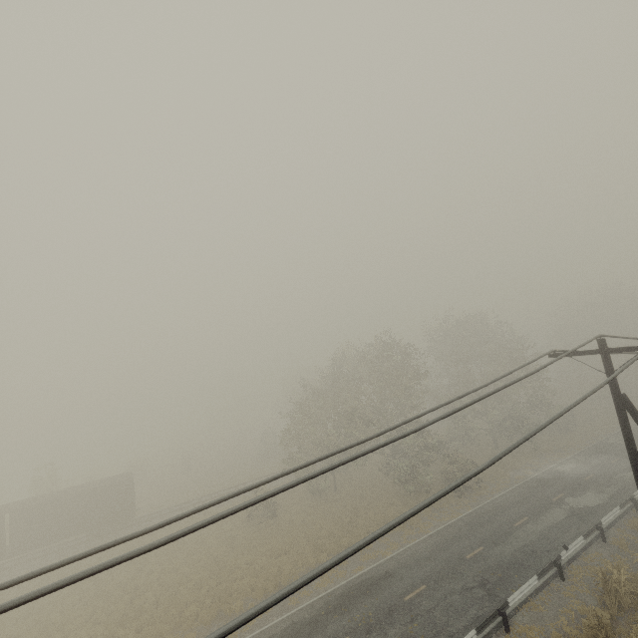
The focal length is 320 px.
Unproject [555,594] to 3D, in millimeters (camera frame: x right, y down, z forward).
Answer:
(11736, 13663, 15812)

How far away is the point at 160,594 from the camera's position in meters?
20.6

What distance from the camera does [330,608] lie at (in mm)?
17000

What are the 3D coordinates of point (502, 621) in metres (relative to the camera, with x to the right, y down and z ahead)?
(8.18, 13.45, 14.18)

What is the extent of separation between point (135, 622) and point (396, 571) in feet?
50.9

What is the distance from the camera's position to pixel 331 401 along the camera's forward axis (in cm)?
3312

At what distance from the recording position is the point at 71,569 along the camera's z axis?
26.2 meters

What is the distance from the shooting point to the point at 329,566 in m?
2.88

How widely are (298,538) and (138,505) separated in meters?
25.3

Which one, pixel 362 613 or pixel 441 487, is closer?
pixel 362 613

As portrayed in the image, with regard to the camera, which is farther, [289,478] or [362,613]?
[289,478]

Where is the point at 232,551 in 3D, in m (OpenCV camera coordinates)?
(-6.47, 17.47, 23.94)

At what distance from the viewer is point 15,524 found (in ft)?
88.9

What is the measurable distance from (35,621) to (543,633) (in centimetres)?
2883

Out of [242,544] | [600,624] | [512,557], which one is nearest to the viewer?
[600,624]

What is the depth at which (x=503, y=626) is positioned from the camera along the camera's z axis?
569 inches

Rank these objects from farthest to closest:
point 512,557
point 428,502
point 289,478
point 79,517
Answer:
point 289,478, point 79,517, point 512,557, point 428,502

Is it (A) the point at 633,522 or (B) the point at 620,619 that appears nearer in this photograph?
(B) the point at 620,619
